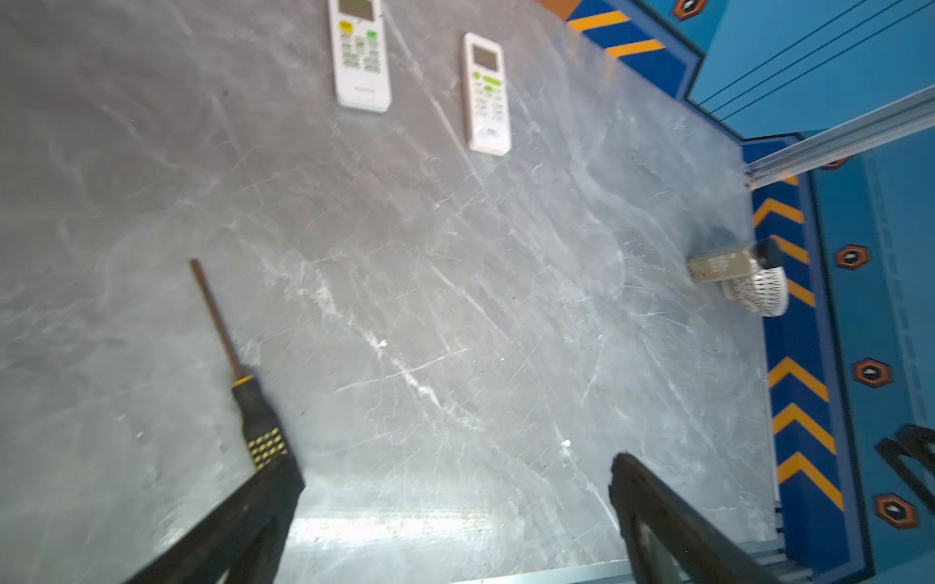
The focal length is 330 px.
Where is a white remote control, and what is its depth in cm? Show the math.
Location: (358, 41)
Opposite edges: (333, 57), (386, 53)
Size in pixels = √((386 - 333)² + (57 - 53)²) = 53 px
Actual size ≈ 5.7 cm
Distance from the camera = focal length · actual size / size in pixels = 330 · 5.7 / 53 = 35.5 cm
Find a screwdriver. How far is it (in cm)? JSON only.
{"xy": [264, 434], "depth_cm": 24.4}
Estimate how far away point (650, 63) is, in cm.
56.1
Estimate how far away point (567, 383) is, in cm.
40.3
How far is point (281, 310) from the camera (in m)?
0.284
